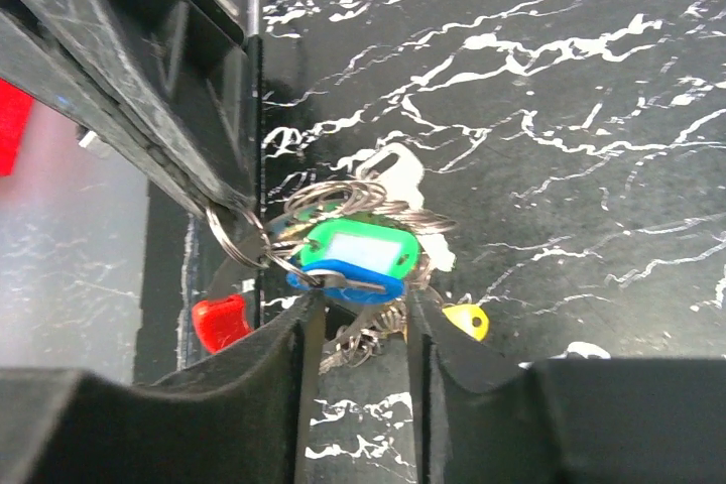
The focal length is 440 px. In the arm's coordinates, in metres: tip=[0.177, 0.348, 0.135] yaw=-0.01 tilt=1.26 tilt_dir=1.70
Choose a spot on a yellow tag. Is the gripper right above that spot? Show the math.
Yellow tag: pixel (466, 315)
Going straight down, the gripper lands at: (362, 298)
Error right in the picture ≈ 0.009 m
Error up in the picture ≈ 0.013 m (measured parallel to the ground, though from here the point appears below the landing spot)
Picture right, in the arm's axes = (cos(yaw), sin(yaw)) = (cos(-0.01), sin(-0.01)) = (1.000, -0.010)
Picture up, in the arm's axes = (-sin(yaw), cos(yaw)) = (0.010, 1.000)
Move = error right · picture right + error up · picture up = 0.009 · (1.000, -0.010) + 0.013 · (0.010, 1.000) = (0.009, 0.013) m
Target = tip + move = (0.177, 0.348) + (0.009, 0.013) = (0.186, 0.361) m
Distance to move = √(0.009² + 0.013²) = 0.016 m
Lined up (within 0.02 m)? 0.016 < 0.02, so yes
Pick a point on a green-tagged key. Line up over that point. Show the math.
Green-tagged key: pixel (374, 247)
Going straight down, the gripper lands at: (362, 298)
Error right in the picture ≈ 0.011 m
Error up in the picture ≈ 0.012 m
Picture right, in the arm's axes = (cos(yaw), sin(yaw)) = (cos(-0.01), sin(-0.01)) = (1.000, -0.010)
Picture up, in the arm's axes = (-sin(yaw), cos(yaw)) = (0.010, 1.000)
Move = error right · picture right + error up · picture up = 0.011 · (1.000, -0.010) + 0.012 · (0.010, 1.000) = (0.011, 0.012) m
Target = tip + move = (0.177, 0.348) + (0.011, 0.012) = (0.188, 0.360) m
Distance to move = √(0.011² + 0.012²) = 0.016 m
Already lined up (within 0.02 m)? 0.016 < 0.02, so yes
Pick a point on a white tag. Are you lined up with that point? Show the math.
White tag: pixel (401, 176)
Going straight down, the gripper lands at: (362, 298)
Error right in the picture ≈ -0.027 m (measured parallel to the ground, though from here the point appears right of the landing spot)
Error up in the picture ≈ 0.111 m
Picture right, in the arm's axes = (cos(yaw), sin(yaw)) = (cos(-0.01), sin(-0.01)) = (1.000, -0.010)
Picture up, in the arm's axes = (-sin(yaw), cos(yaw)) = (0.010, 1.000)
Move = error right · picture right + error up · picture up = -0.027 · (1.000, -0.010) + 0.111 · (0.010, 1.000) = (-0.026, 0.111) m
Target = tip + move = (0.177, 0.348) + (-0.026, 0.111) = (0.151, 0.459) m
Distance to move = √((-0.026)² + 0.111²) = 0.114 m
Lined up (within 0.02 m)? 0.114 ≥ 0.02, so no
